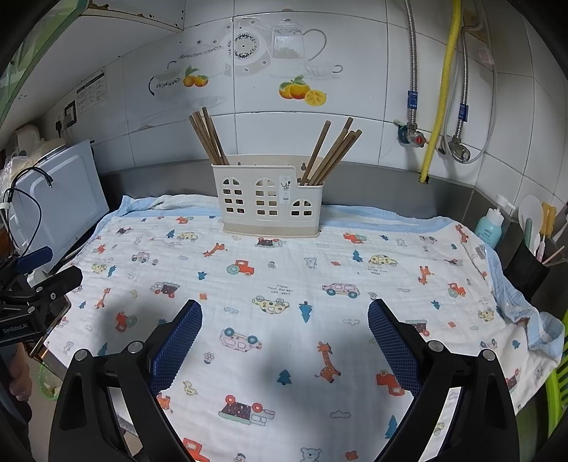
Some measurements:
Depth-wise, of the spot at (x=390, y=210) and the spot at (x=312, y=383), the nearer is the spot at (x=312, y=383).
Comparing the spot at (x=270, y=403) with the spot at (x=181, y=165), the nearer to the camera is the spot at (x=270, y=403).
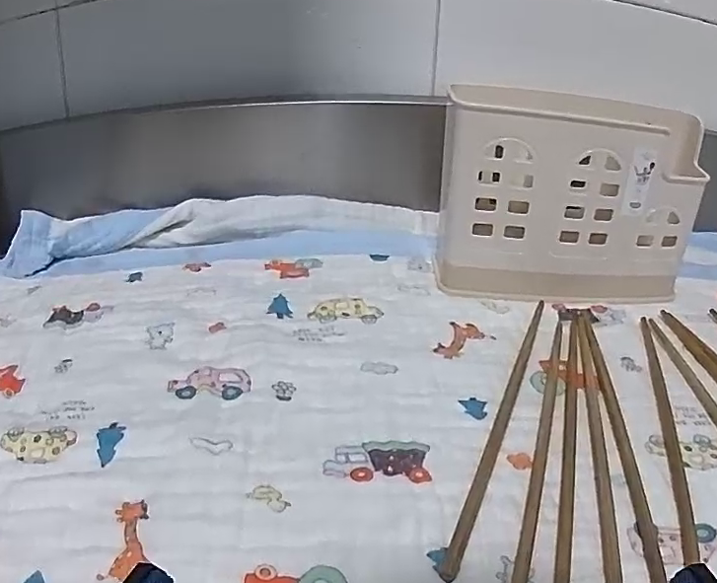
Depth-wise, of the cartoon-print cloth @ (x=217, y=451) and the cream plastic utensil holder @ (x=567, y=204), the nearer is the cartoon-print cloth.
Comparing the spot at (x=122, y=393) with the spot at (x=176, y=11), the nearer to the camera is the spot at (x=122, y=393).
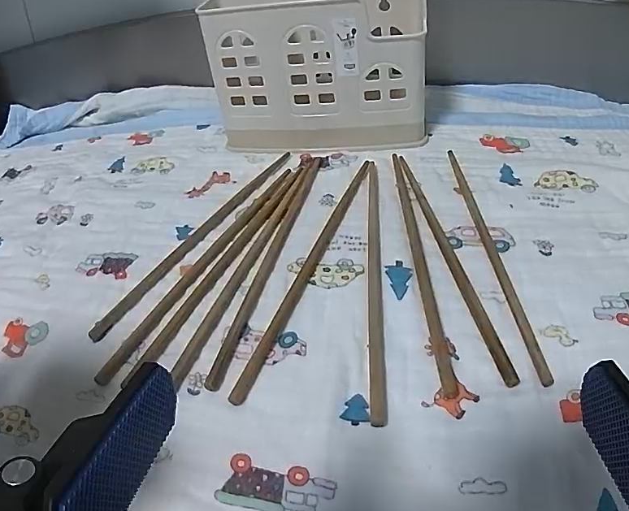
Depth-wise, of the spot at (x=227, y=215) and the cartoon-print cloth @ (x=618, y=242), the nearer is the cartoon-print cloth @ (x=618, y=242).
Comparing the spot at (x=383, y=443) with the cream plastic utensil holder @ (x=322, y=63), the nearer to the camera is the spot at (x=383, y=443).
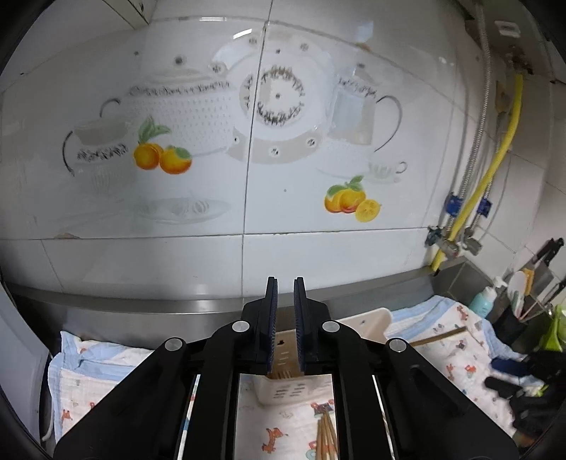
Depth-wise, of the spot at (x=196, y=325) and the caddy @ (x=293, y=390), the nearer is the caddy @ (x=293, y=390).
Comparing the spot at (x=342, y=354) with the spot at (x=396, y=206), the nearer to the camera is the spot at (x=342, y=354).
